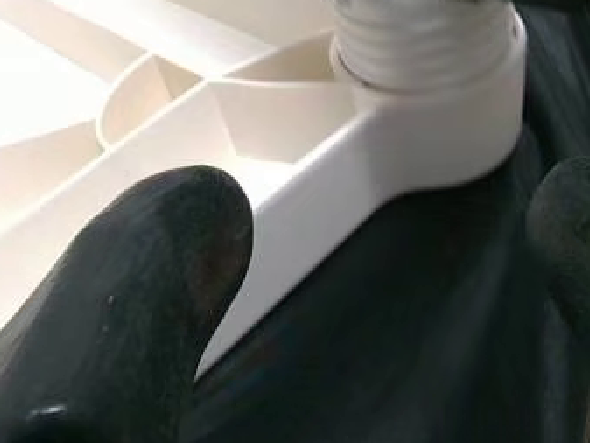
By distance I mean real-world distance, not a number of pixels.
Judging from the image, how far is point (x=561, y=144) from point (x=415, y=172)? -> 0.055m
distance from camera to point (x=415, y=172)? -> 0.192m
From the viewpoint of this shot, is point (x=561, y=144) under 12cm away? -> no
